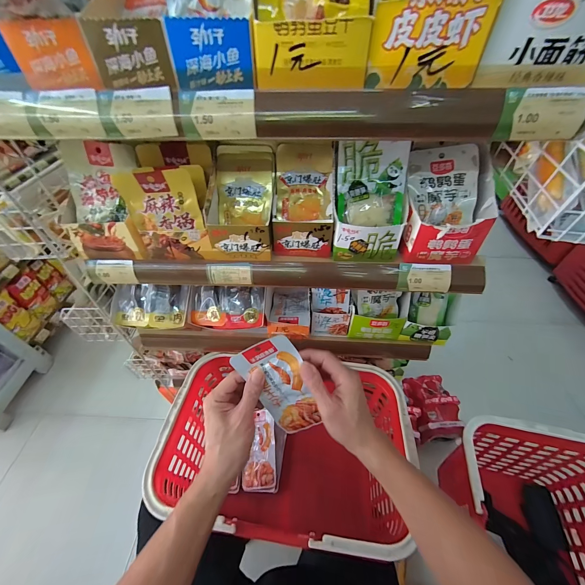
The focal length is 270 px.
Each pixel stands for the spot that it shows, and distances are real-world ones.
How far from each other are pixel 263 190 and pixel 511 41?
281mm

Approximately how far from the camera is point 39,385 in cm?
132.0

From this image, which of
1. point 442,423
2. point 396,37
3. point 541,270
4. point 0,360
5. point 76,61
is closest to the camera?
point 396,37

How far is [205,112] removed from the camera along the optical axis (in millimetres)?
249

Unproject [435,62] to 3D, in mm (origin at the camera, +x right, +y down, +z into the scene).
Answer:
(120, -192, 224)

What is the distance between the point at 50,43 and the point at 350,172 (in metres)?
0.312

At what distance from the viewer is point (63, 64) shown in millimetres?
240

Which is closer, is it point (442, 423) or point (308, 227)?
point (308, 227)

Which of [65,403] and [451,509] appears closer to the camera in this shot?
[451,509]

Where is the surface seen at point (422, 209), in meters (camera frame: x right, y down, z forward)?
(0.182, -0.116, 0.376)

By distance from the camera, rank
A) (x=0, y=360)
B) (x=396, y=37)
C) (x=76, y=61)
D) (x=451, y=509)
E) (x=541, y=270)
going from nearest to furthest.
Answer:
(x=396, y=37), (x=76, y=61), (x=451, y=509), (x=0, y=360), (x=541, y=270)

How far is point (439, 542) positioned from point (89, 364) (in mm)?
1631

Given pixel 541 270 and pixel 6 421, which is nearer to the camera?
pixel 6 421

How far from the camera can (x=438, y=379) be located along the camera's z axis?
1.154 metres

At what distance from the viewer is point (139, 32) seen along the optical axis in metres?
0.221

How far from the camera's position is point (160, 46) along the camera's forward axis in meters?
0.227

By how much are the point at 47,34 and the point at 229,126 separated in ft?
0.526

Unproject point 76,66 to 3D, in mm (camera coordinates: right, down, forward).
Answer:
(-194, -203, 241)

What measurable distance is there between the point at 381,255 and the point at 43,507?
65.27 inches

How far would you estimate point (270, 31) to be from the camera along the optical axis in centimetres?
21.6

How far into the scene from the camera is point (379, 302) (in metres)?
0.490

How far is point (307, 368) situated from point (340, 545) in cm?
26.2

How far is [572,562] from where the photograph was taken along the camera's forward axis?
21.18 inches
